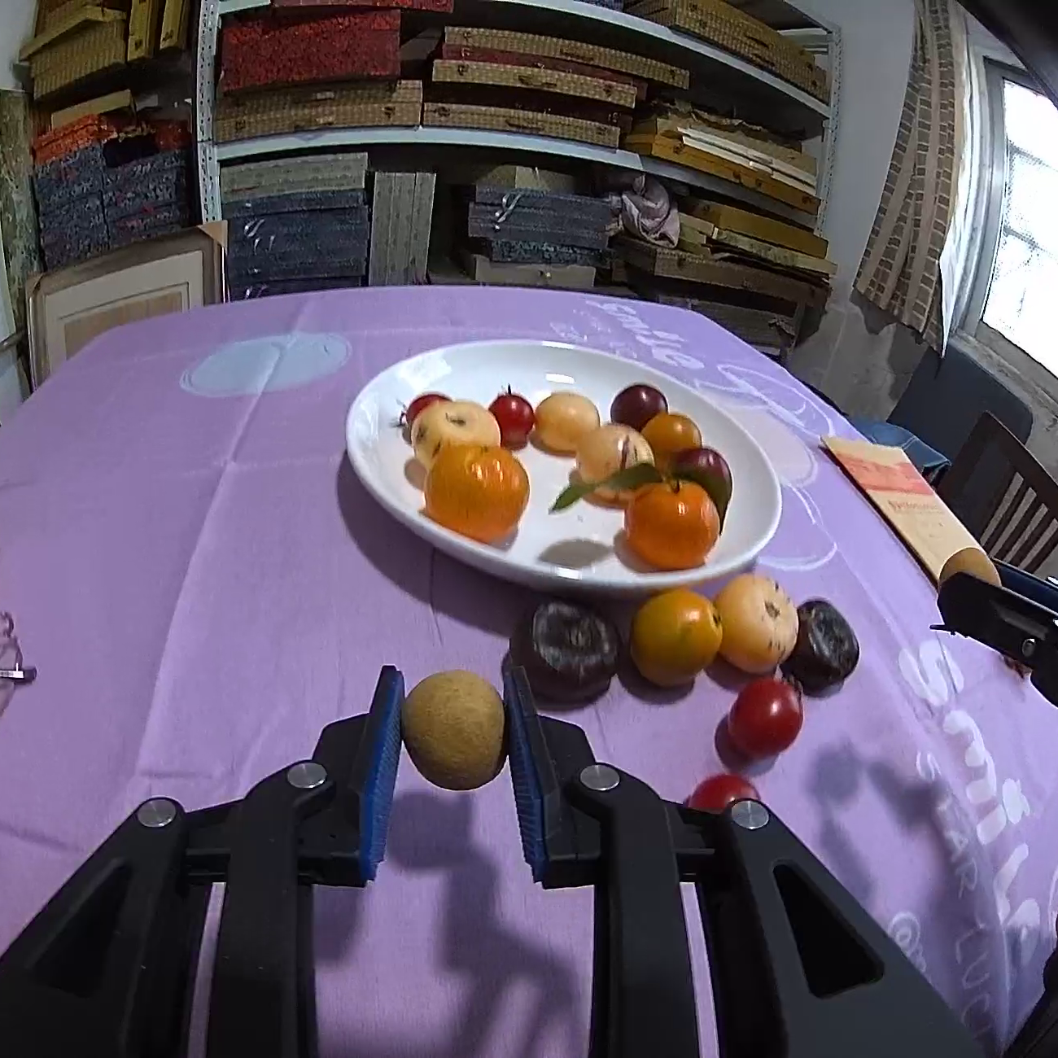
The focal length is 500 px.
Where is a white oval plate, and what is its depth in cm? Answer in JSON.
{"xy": [467, 369], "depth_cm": 35.0}
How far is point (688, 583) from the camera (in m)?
0.187
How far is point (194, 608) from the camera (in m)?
0.211
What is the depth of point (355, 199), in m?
1.048
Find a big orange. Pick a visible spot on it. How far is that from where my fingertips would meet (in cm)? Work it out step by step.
Where the fingertips would meet: at (454, 685), depth ≈ 13.1 cm
Big orange: at (476, 487), depth ≈ 21.2 cm
Forward = object depth − fingertip depth = 21.2 − 13.1 = 8.1 cm
Right of the fingertips ≈ 0.9 cm
Down from the fingertips ≈ -6.4 cm
Straight-line distance = √(forward² + right² + down²) = √(8.1² + 0.9² + (-6.4)²) = 10.4 cm
